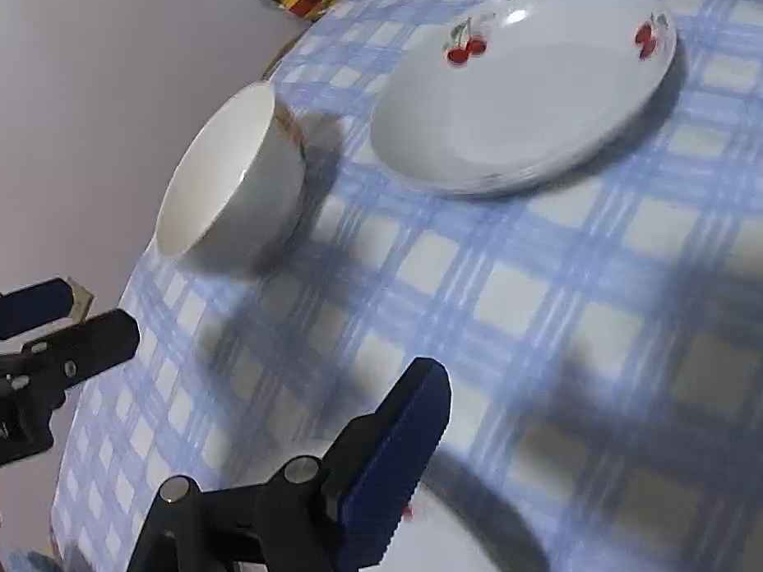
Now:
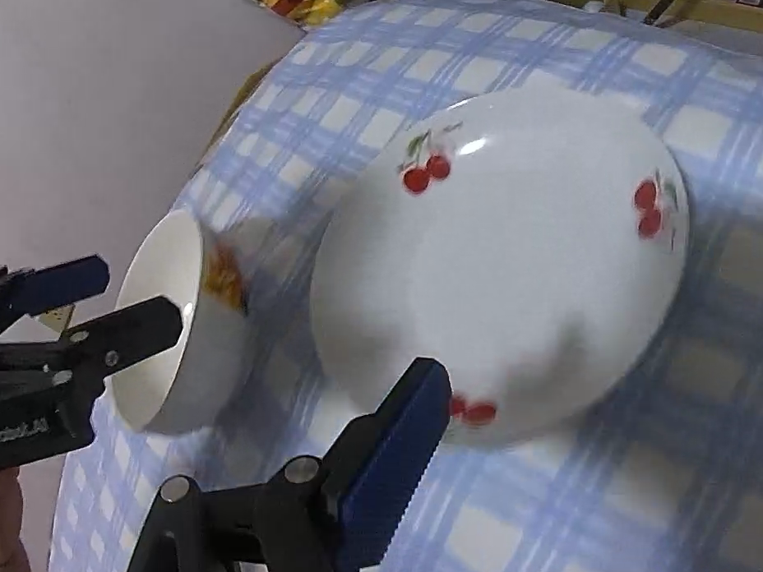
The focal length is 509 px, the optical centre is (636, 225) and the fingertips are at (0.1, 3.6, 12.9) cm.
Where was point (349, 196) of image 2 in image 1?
[399, 72]
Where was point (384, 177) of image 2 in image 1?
[431, 55]
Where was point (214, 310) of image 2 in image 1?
[278, 147]
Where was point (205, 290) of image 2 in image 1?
[274, 127]
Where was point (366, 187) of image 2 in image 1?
[414, 64]
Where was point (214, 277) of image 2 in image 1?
[284, 115]
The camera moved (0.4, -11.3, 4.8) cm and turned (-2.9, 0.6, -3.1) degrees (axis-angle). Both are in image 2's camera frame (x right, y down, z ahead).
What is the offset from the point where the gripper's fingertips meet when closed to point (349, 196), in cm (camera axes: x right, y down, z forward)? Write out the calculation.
In image 1: (399, 72)
Lens distortion: too large to triangulate
Depth by eye ≈ 24.5 cm
Right of the camera ≈ -15.6 cm
Down from the camera ≈ -1.6 cm
Offset = (right, down, depth) - fingertips = (-15.6, -1.6, 24.5) - (0.1, 3.6, 12.9) = (-15.7, -5.2, 11.6) cm
Between the fingers? no
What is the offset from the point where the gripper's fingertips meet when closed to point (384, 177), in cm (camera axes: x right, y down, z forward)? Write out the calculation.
In image 1: (431, 55)
Lens distortion: too large to triangulate
Depth by eye ≈ 25.8 cm
Right of the camera ≈ -14.0 cm
Down from the camera ≈ -2.7 cm
Offset = (right, down, depth) - fingertips = (-14.0, -2.7, 25.8) - (0.1, 3.6, 12.9) = (-14.1, -6.3, 12.9) cm
Between the fingers? no
